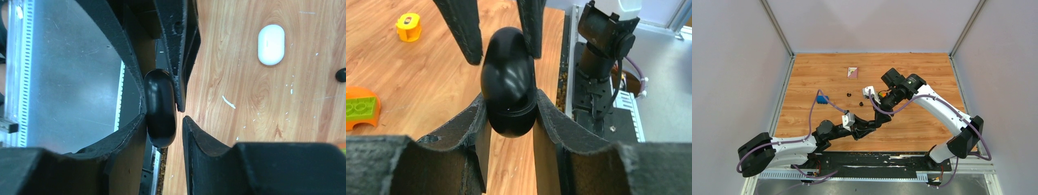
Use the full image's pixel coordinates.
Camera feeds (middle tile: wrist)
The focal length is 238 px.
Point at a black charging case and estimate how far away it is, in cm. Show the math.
Location: (508, 85)
Edge pixels: (481, 83), (535, 81)
Size in the image = √((535 − 481)² + (83 − 81)²) = 54 px
True size ≈ 2.8 cm
Distance = focal length × true size / size in the image = 238 × 2.8 / 54 = 12.3 cm
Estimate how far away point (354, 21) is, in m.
0.514
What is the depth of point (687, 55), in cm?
59.2
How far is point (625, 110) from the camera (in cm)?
41.3
